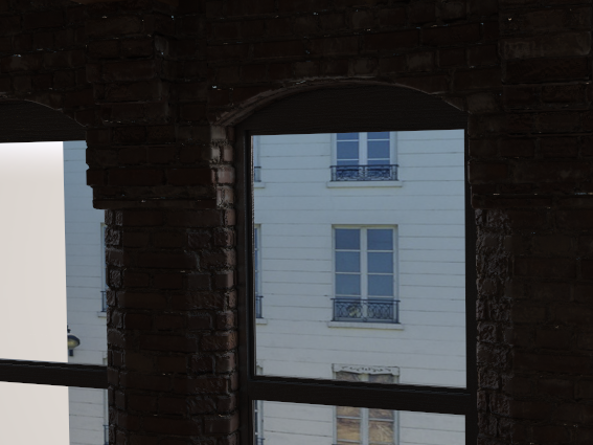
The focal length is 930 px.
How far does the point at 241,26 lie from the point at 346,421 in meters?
1.48

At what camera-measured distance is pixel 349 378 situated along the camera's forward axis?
3.44m

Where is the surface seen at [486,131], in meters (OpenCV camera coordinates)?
(0.62, -0.30, 2.98)

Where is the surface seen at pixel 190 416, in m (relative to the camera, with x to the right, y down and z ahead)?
(-0.39, 0.72, 3.49)

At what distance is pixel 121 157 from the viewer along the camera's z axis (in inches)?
137

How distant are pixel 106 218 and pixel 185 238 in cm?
39

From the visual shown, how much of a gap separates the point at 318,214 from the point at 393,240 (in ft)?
1.00

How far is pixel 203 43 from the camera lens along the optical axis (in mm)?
3337

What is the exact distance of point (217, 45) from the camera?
332 centimetres

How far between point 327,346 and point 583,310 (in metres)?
0.98

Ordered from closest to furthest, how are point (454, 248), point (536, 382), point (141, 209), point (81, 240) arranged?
point (536, 382), point (454, 248), point (141, 209), point (81, 240)

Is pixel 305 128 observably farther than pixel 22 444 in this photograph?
No

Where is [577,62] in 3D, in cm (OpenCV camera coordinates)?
(84, -48, 273)

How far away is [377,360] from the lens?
340 cm

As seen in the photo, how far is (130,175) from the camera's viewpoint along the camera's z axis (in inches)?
137

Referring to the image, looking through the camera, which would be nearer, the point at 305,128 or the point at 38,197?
the point at 305,128

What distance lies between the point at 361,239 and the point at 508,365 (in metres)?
0.72

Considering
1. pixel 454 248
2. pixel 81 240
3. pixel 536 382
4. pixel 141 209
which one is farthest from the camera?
pixel 81 240

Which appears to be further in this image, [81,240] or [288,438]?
[81,240]

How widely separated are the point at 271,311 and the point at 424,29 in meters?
1.22

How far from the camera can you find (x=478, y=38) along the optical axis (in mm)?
2968

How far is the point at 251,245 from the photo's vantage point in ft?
11.7

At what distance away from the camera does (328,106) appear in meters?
3.38
